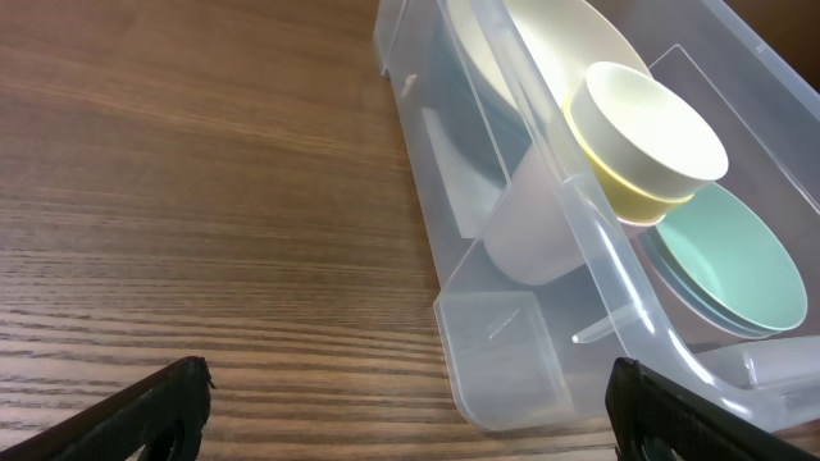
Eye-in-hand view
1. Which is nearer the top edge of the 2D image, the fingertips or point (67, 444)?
the fingertips
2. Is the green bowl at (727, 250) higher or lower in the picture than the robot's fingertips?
higher
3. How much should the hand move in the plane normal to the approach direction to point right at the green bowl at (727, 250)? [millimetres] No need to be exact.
right 225 and down 70
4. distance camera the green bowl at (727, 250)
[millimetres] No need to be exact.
295
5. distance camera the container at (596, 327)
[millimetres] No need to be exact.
133
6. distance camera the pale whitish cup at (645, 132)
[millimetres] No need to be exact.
176
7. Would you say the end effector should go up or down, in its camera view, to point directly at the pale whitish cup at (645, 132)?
up
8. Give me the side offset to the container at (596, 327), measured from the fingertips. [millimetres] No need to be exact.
right 60
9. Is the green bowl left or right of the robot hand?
right
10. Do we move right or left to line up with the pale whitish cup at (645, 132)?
right
